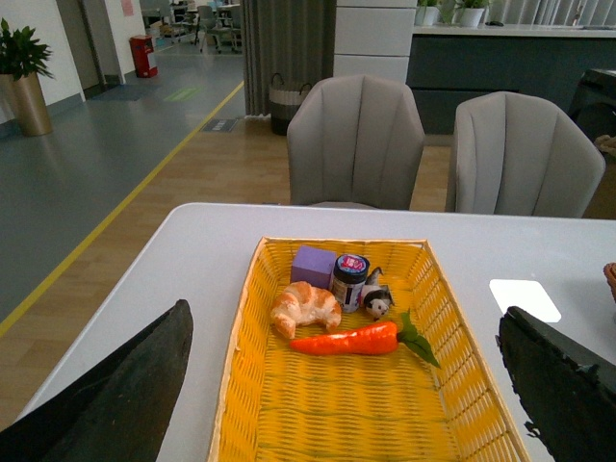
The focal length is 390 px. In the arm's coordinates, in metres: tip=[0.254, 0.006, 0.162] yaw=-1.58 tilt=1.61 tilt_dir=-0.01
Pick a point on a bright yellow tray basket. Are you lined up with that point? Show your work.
Bright yellow tray basket: at (242, 357)
Where the gripper would land if lowered straight down: below the picture
Gap right in the picture ≈ -0.075 m
Gap up in the picture ≈ 0.244 m
Picture right, in the arm's axes = (cos(yaw), sin(yaw)) = (cos(-1.58), sin(-1.58)) = (-0.009, -1.000)
Picture up, in the arm's axes = (-sin(yaw), cos(yaw)) = (1.000, -0.009)
Move = gap right × picture right + gap up × picture up = -0.075 × (-0.009, -1.000) + 0.244 × (1.000, -0.009) = (0.245, 0.073) m
Goal = tip + move = (0.254, 0.006) + (0.245, 0.073) = (0.499, 0.079) m
Length of the move = √(0.245² + 0.073²) = 0.256 m
Lined up (within 0.02 m)? 0.256 ≥ 0.02, so no
